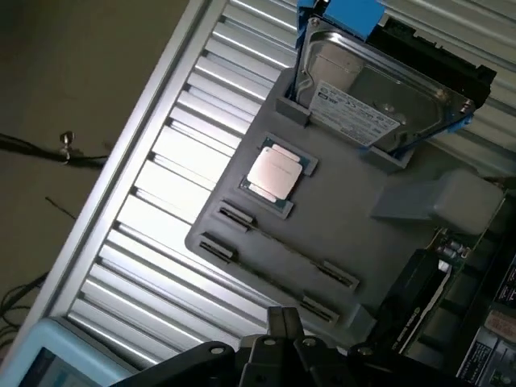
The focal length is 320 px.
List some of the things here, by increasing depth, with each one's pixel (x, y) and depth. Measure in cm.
1. silver CPU processor: [350, 88], 20.2 cm
2. silver CPU processor: [272, 176], 29.6 cm
3. gray plastic tray: [324, 255], 30.4 cm

